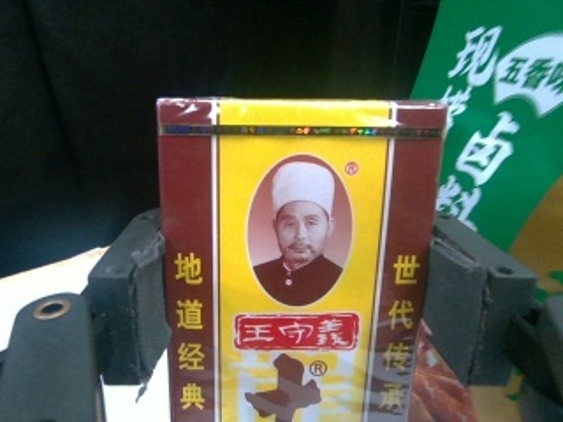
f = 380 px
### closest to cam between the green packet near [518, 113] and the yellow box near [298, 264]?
The yellow box, I think.

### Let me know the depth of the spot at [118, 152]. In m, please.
That's 1.088 m.

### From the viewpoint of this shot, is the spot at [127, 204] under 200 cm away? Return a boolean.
True

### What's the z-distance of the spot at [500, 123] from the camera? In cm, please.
Looks like 13.7 cm.

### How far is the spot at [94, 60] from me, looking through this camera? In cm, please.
I'd estimate 95.3 cm.

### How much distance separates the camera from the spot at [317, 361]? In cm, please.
9.1 cm, roughly.

